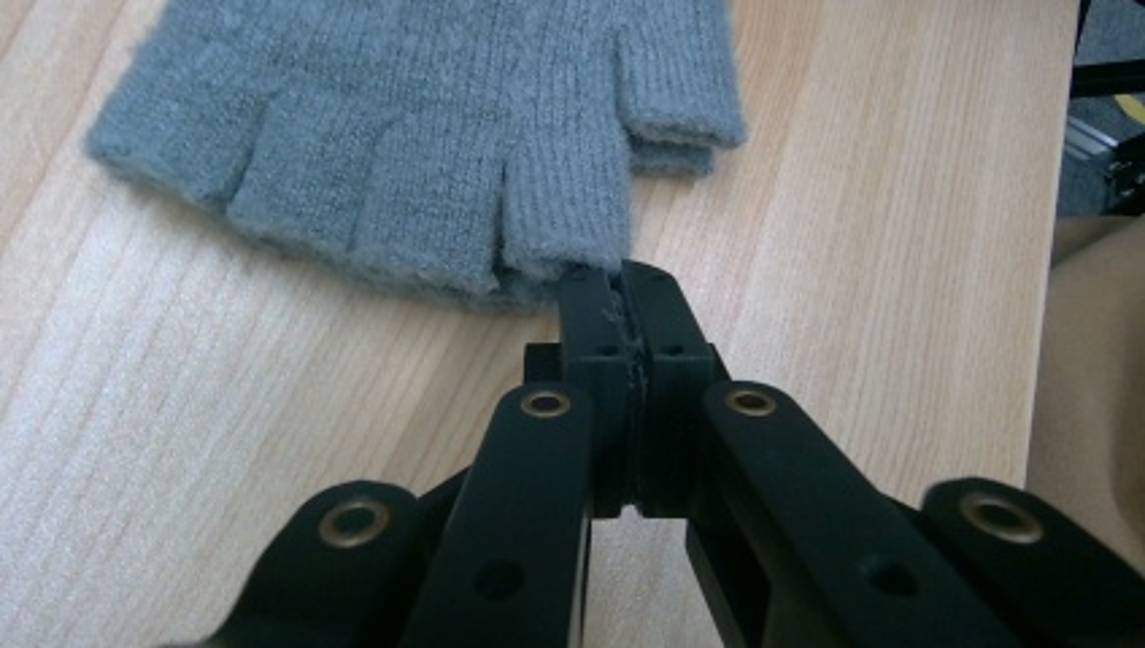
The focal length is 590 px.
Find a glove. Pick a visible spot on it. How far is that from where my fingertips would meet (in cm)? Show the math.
Where the fingertips would meet: at (622, 363), depth ≈ 11.4 cm
Glove: at (409, 122), depth ≈ 11.6 cm
Forward = object depth − fingertip depth = 11.6 − 11.4 = 0.2 cm
Right of the fingertips ≈ -4.2 cm
Down from the fingertips ≈ -4.7 cm
Straight-line distance = √(forward² + right² + down²) = √(0.2² + (-4.2)² + (-4.7)²) = 6.3 cm
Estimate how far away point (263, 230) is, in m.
0.109
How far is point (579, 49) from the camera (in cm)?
12.7
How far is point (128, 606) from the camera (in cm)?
9.7
